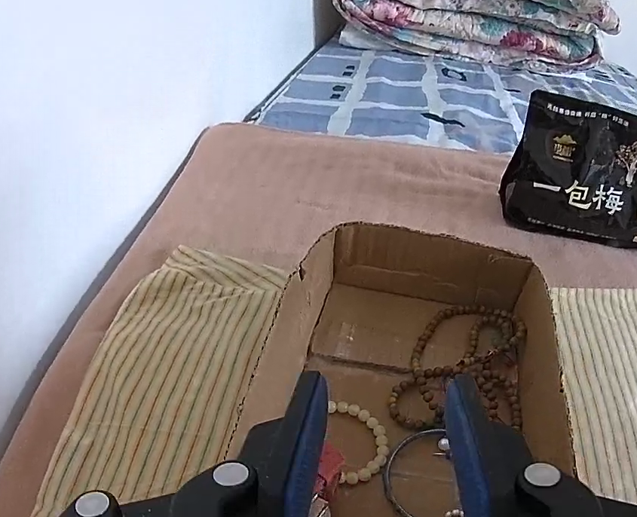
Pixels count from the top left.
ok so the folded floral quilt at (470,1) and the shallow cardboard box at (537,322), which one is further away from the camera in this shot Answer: The folded floral quilt.
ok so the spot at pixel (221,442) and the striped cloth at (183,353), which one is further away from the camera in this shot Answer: The striped cloth at (183,353).
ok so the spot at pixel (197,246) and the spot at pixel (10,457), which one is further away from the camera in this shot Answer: The spot at pixel (197,246).
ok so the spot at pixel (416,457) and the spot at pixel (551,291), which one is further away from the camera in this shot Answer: The spot at pixel (551,291).
